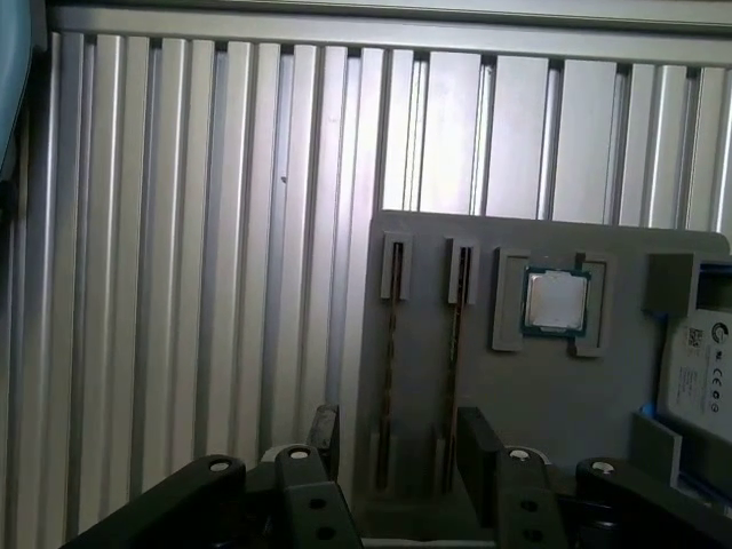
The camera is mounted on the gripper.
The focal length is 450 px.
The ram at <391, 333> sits twenty-six centimetres from the camera.
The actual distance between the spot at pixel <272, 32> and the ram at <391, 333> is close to nineteen centimetres.
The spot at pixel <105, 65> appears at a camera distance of twenty-seven centimetres.
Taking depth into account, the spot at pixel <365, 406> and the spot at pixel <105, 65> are twenty-six centimetres apart.
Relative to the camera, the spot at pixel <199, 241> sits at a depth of twenty-seven centimetres.
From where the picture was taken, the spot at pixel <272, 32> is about twenty-seven centimetres away.
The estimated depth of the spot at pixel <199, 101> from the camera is twenty-seven centimetres.
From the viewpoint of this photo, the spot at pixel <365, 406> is twenty-seven centimetres away.
